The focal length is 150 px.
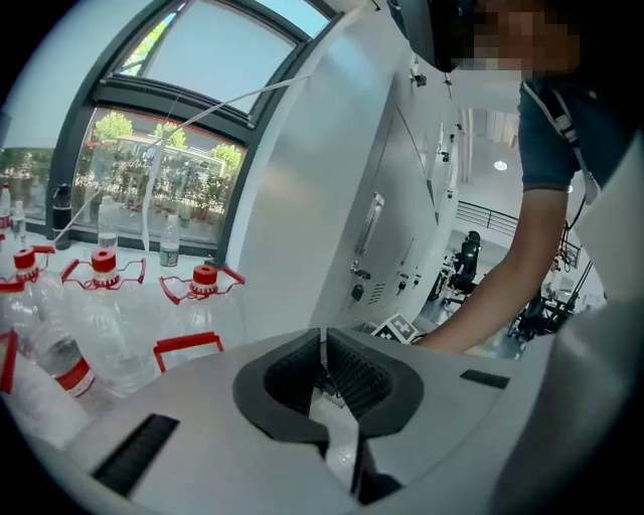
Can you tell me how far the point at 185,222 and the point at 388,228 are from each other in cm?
98.9

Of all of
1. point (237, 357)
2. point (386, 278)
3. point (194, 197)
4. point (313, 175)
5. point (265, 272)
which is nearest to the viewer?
point (237, 357)

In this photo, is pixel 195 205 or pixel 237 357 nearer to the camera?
pixel 237 357

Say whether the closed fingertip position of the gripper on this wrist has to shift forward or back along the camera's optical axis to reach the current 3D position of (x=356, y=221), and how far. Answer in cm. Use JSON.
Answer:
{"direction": "forward", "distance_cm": 14.4}

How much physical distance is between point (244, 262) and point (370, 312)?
0.473 metres

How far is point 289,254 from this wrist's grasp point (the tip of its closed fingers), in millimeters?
236

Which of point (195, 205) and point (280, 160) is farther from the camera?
point (195, 205)

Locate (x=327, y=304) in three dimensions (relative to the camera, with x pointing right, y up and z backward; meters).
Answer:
(0.010, -0.095, -0.285)

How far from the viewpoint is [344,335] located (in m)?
0.092

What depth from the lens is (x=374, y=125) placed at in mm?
209

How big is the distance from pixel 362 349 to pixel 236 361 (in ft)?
0.218

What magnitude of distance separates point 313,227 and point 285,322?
0.216m

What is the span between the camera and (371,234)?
30.0 cm

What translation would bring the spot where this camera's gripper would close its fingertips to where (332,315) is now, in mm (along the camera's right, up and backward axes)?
(14, -75, -202)

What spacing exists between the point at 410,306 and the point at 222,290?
3.773 feet

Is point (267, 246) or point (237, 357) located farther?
point (267, 246)

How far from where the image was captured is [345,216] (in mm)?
238

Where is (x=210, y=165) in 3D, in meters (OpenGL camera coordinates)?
(-0.612, 0.496, -0.651)

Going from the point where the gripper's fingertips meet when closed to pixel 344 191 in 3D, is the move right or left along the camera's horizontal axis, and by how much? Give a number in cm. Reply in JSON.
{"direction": "right", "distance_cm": 3.0}

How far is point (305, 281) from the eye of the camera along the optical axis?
0.286 m

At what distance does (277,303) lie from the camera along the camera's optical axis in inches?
13.46

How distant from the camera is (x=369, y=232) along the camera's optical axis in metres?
0.293

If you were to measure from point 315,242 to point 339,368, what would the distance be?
8.52 inches

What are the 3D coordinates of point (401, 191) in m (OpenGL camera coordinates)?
(0.195, 0.156, -0.330)

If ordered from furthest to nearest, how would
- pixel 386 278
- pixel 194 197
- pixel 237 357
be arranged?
pixel 194 197 → pixel 386 278 → pixel 237 357

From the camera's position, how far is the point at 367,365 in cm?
6.5

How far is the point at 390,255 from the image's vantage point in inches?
16.11
